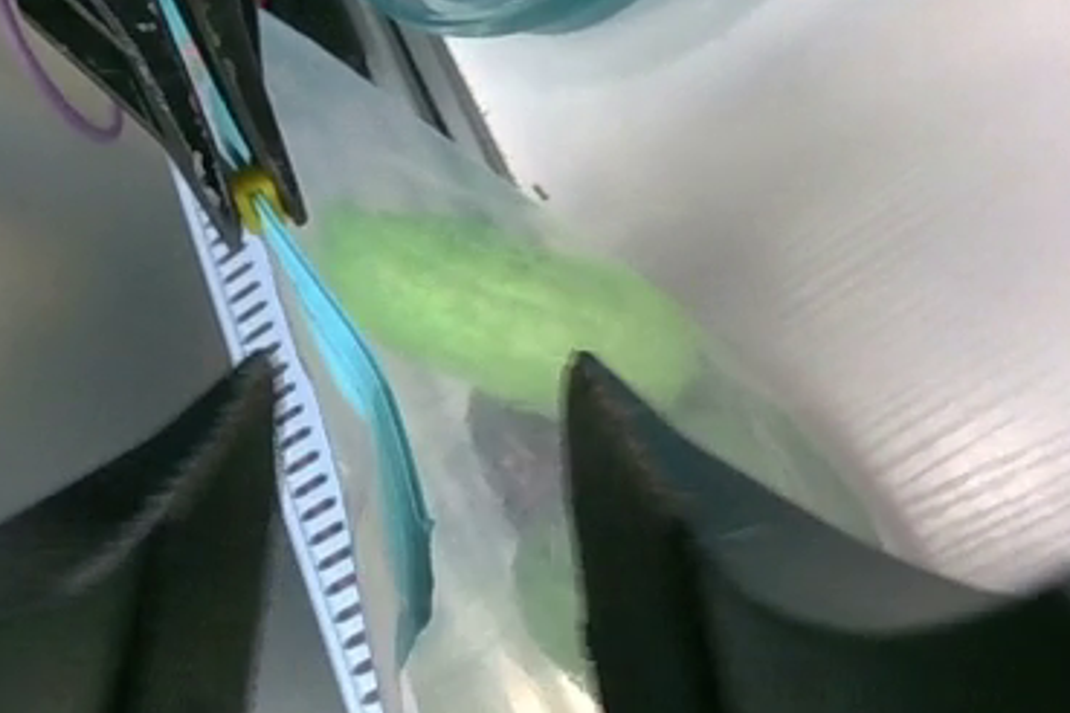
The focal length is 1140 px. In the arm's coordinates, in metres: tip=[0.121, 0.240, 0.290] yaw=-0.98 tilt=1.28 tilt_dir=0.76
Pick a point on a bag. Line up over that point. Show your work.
Bag: at (448, 268)
Where the gripper would land: (838, 543)
Gap right in the image ≈ -0.081 m
Gap up in the image ≈ 0.075 m
Image right, in the arm's axes = (cos(yaw), sin(yaw)) = (cos(-0.98), sin(-0.98)) = (0.557, -0.830)
Image up, in the arm's axes = (-sin(yaw), cos(yaw)) = (0.830, 0.557)
Move = gap right × image right + gap up × image up = -0.081 × (0.557, -0.830) + 0.075 × (0.830, 0.557) = (0.017, 0.109) m
New position = tip + move = (0.121, 0.240) + (0.017, 0.109) = (0.138, 0.349) m
Distance to move = √(0.017² + 0.109²) = 0.110 m
Lined up to begin with (within 0.02 m)? 0.110 ≥ 0.02, so no
